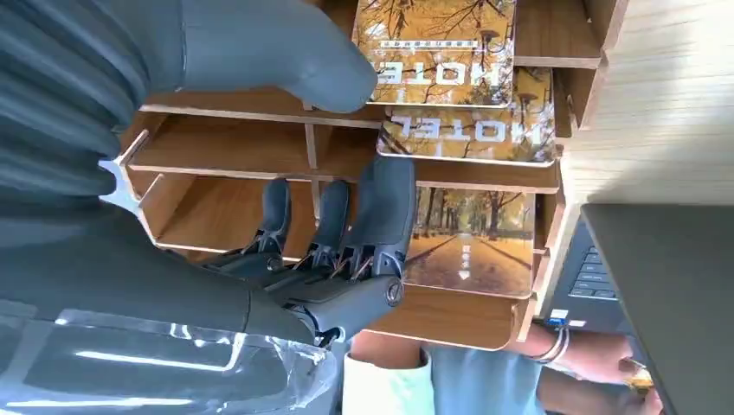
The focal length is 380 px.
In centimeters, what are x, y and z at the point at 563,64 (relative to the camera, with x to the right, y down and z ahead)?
(6.6, -5.0, 12.6)

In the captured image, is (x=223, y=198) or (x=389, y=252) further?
(x=223, y=198)

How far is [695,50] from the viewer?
0.193 metres

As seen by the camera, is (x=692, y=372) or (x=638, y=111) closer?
(x=692, y=372)

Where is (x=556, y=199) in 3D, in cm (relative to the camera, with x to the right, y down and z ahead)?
(7.7, -0.5, 15.2)

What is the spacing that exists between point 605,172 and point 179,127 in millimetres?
285

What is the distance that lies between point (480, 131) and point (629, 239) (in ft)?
0.594

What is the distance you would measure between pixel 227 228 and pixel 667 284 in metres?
0.248

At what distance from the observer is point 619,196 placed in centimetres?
28.6

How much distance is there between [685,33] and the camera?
0.187 m

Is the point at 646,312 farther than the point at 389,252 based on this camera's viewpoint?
Yes

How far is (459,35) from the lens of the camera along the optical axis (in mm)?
129

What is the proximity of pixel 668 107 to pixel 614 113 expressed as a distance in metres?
0.027

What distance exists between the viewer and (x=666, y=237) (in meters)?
0.244

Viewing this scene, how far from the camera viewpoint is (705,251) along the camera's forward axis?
0.226 metres

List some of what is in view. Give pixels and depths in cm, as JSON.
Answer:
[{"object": "card", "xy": [472, 243], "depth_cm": 16.1}]

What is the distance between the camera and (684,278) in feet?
0.675

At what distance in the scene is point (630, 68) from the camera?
20.7cm
